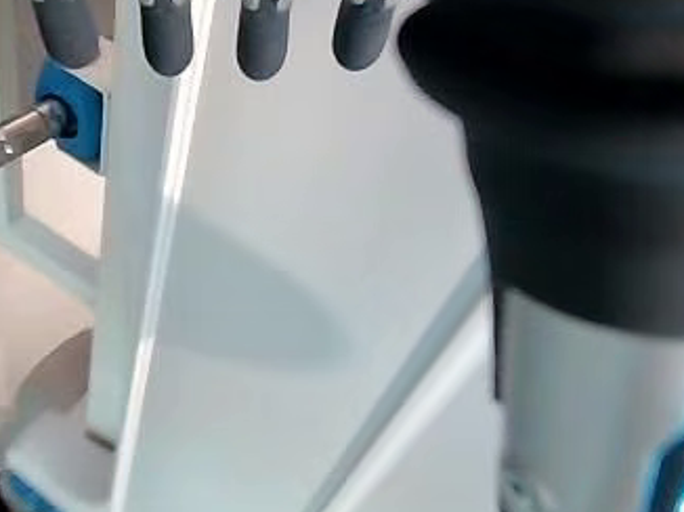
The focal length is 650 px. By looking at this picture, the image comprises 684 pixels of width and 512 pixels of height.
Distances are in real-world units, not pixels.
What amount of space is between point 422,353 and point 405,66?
117 mm

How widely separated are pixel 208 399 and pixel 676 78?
0.630 ft

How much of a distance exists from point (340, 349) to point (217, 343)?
4.2 centimetres

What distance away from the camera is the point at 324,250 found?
166 mm

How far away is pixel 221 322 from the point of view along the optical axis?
0.194 m

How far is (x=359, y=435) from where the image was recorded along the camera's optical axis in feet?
0.649

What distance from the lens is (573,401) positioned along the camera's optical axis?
7.5 cm

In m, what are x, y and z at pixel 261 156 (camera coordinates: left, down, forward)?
(0.019, -0.024, 0.158)

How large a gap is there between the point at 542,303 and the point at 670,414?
19 millimetres

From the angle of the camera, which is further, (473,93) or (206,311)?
(206,311)

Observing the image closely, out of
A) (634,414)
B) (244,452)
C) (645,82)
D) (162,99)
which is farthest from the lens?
(244,452)

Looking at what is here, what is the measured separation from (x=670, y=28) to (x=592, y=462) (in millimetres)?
53

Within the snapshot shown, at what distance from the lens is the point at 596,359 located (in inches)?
2.71

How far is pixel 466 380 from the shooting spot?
0.170 metres

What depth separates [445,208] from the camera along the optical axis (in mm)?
150

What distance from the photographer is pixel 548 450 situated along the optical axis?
0.084 meters

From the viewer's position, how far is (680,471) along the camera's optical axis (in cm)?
7.9

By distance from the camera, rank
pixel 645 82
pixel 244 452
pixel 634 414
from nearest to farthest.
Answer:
1. pixel 645 82
2. pixel 634 414
3. pixel 244 452

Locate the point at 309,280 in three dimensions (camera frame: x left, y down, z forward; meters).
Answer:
(0.009, 0.006, 0.173)

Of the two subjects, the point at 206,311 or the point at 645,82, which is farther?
the point at 206,311

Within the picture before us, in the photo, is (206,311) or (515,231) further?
(206,311)

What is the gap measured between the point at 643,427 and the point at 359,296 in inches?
3.91

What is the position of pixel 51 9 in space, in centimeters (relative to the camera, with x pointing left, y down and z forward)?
(5.3, -4.6, 11.6)
